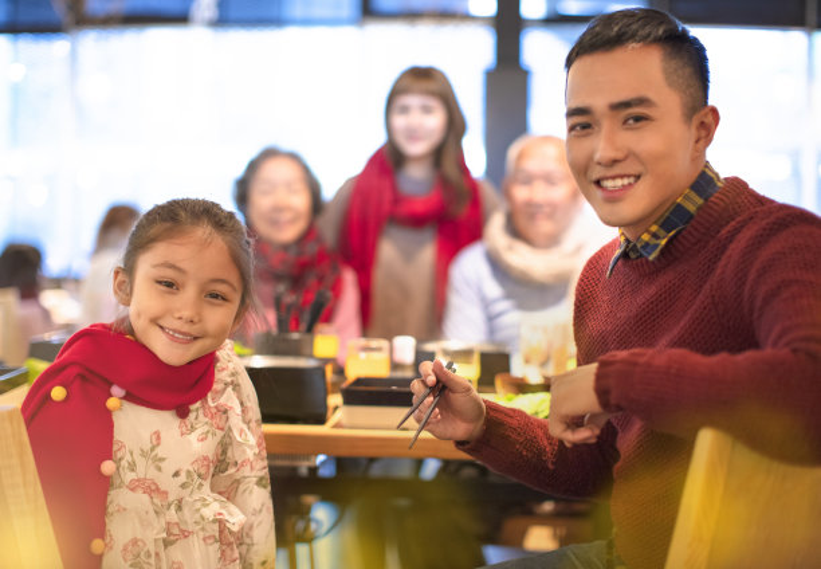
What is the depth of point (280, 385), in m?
1.554
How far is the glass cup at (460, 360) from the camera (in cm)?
179.3
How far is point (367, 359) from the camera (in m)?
1.854
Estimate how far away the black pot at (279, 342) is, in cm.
186.5
